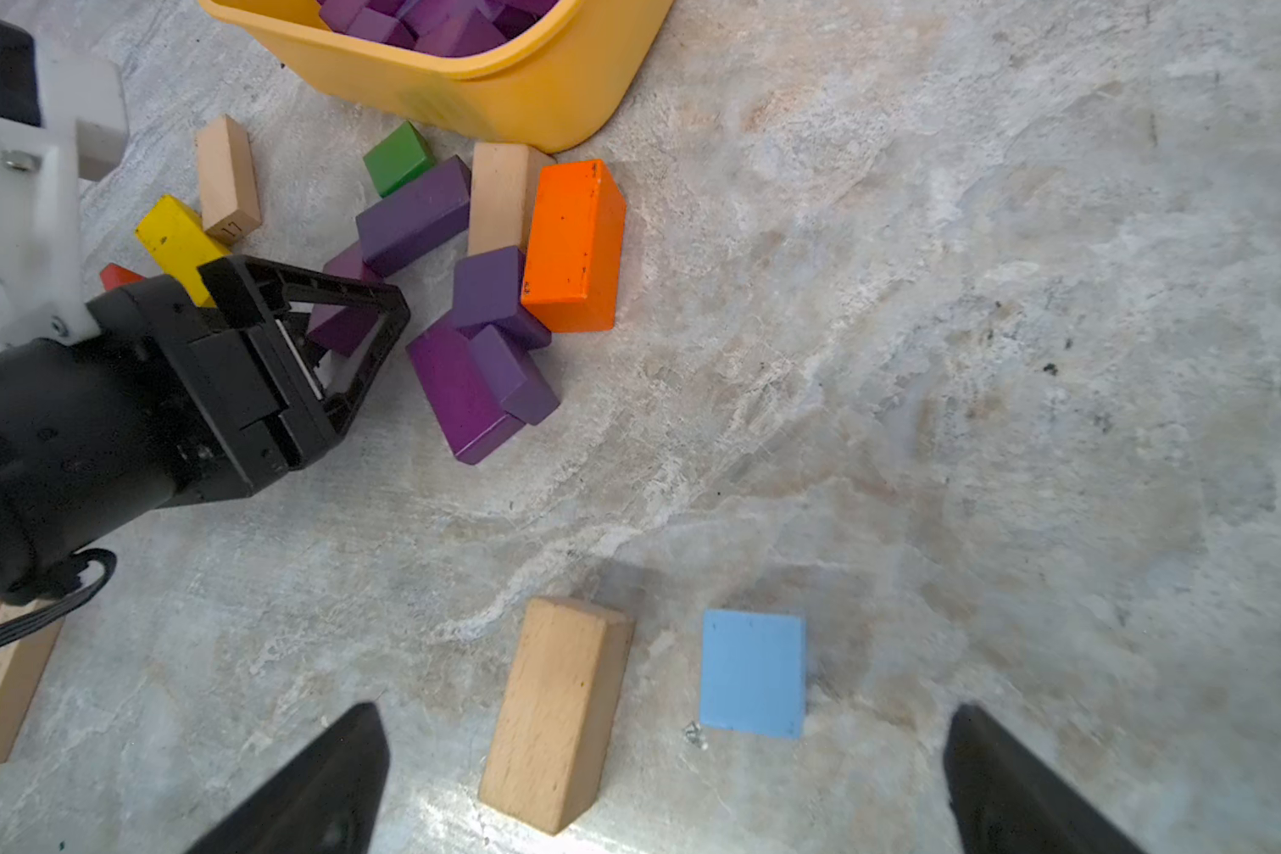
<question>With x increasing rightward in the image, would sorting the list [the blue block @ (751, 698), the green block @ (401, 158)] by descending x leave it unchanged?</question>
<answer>yes</answer>
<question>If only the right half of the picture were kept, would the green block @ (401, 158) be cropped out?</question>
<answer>yes</answer>
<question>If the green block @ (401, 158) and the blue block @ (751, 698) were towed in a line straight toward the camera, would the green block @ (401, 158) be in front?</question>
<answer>no</answer>
